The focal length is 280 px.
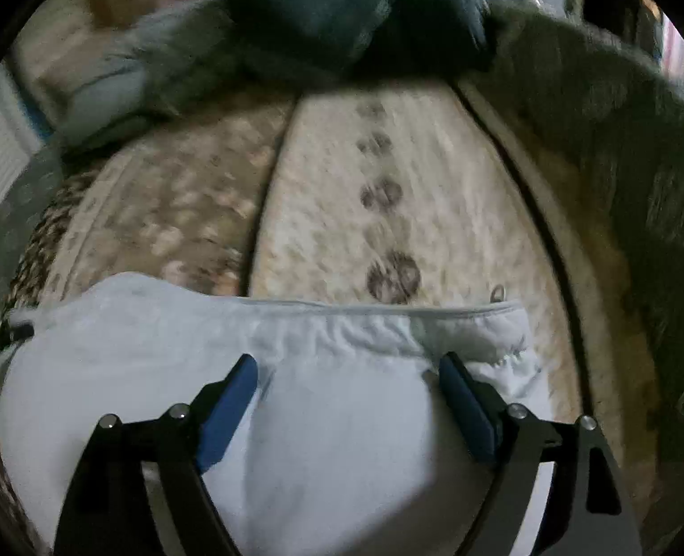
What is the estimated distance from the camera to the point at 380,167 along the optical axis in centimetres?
31.2

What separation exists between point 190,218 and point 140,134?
59.9cm

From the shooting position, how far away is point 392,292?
0.231 meters

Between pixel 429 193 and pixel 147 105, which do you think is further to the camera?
pixel 147 105

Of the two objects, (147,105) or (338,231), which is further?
(147,105)

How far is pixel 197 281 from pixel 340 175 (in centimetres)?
20.2

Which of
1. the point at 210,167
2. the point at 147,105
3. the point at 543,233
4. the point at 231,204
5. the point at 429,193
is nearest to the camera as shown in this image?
the point at 543,233

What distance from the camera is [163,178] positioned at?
0.386m

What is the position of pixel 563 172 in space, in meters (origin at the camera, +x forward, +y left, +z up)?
(0.237, -0.270, 0.131)

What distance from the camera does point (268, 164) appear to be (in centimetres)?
34.4

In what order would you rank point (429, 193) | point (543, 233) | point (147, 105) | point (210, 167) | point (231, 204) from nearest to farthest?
point (543, 233) → point (429, 193) → point (231, 204) → point (210, 167) → point (147, 105)

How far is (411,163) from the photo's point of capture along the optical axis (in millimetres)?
306

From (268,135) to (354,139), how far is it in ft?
0.473

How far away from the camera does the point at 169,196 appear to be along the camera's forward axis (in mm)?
348

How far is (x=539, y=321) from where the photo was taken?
187 mm

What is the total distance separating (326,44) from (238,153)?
0.267 meters

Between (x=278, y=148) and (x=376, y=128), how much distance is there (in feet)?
0.481

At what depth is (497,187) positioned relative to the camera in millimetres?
260

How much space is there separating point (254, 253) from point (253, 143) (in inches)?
8.66

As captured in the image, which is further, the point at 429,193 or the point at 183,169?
the point at 183,169

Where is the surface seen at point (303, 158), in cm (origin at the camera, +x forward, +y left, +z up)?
(34.2, 5.2, 15.9)

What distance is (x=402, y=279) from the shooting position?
23.4 centimetres

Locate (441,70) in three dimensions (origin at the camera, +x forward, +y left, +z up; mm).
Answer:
(408, -197, 417)
